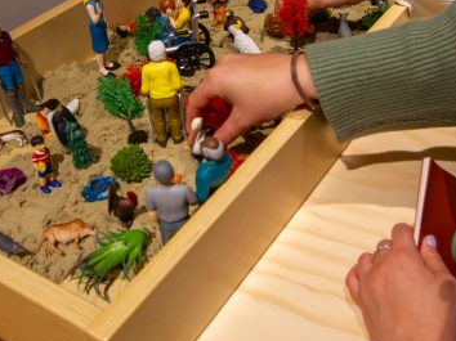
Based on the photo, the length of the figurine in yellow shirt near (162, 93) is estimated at 118 millimeters.
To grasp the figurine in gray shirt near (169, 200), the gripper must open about 47 millimeters.
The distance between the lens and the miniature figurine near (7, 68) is 847 millimeters.
